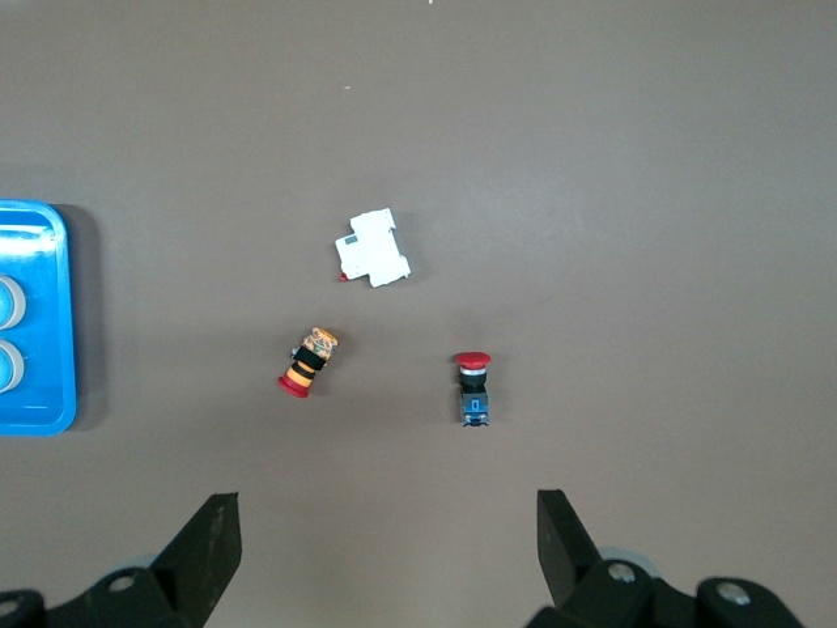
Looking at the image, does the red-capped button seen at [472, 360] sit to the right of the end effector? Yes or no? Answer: Yes
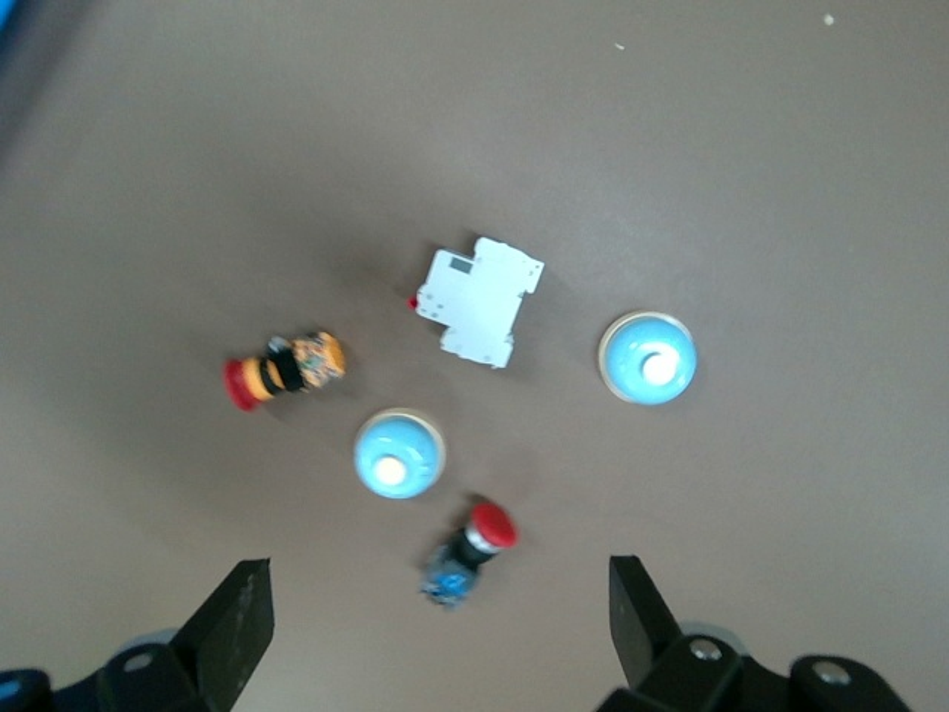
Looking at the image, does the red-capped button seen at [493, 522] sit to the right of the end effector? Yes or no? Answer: Yes
